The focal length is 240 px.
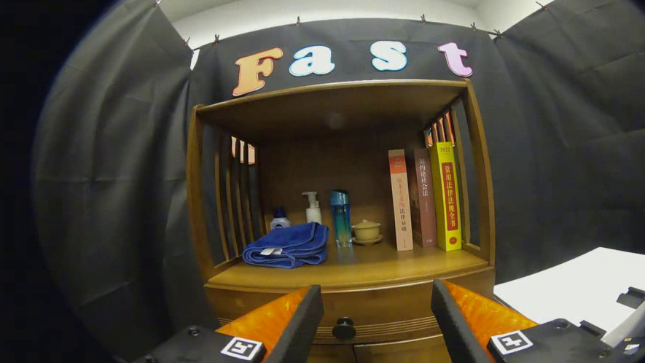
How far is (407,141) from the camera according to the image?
0.76 m

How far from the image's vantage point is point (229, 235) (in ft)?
1.87

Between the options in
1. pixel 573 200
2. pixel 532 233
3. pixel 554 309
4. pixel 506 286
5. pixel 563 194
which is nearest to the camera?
pixel 554 309

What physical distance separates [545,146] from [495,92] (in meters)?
0.46

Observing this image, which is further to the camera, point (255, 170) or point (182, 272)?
point (182, 272)

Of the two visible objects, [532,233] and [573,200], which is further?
[532,233]

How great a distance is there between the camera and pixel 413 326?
342mm

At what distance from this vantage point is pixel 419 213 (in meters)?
0.56

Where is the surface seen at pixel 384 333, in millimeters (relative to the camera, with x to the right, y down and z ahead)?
(99, 325, 347)

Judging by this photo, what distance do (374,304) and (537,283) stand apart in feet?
1.57

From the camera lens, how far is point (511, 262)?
87.2 centimetres

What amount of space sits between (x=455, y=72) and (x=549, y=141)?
2.309ft

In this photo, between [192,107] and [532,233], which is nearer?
[532,233]

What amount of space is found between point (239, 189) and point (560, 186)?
1431 millimetres

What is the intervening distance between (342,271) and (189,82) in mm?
1624

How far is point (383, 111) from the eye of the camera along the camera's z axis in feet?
1.81

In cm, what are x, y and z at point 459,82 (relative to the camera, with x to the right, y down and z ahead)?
(26.0, -23.5, 38.2)

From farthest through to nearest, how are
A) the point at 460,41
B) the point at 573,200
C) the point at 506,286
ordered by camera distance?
the point at 460,41 > the point at 573,200 > the point at 506,286

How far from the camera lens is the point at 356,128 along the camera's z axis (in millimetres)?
696

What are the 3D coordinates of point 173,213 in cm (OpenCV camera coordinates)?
(-76.2, 16.7, 101.3)

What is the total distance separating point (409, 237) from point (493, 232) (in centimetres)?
23.7

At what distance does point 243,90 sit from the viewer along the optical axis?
1.24 m

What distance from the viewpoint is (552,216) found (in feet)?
2.63
